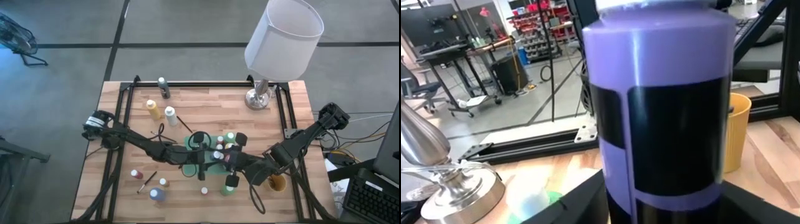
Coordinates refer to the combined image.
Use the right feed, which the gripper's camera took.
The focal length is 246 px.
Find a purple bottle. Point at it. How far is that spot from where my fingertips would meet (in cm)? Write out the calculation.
Where the fingertips would meet: at (653, 179), depth ≈ 11.0 cm
Purple bottle: at (661, 127), depth ≈ 4.9 cm
Forward = object depth - fingertip depth = 4.9 - 11.0 = -6.1 cm
Right of the fingertips ≈ -0.4 cm
Down from the fingertips ≈ -2.1 cm
Distance = √(forward² + right² + down²) = √((-6.1)² + (-0.4)² + (-2.1)²) = 6.5 cm
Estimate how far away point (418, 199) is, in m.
0.445
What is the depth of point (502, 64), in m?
3.960
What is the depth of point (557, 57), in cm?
549.6
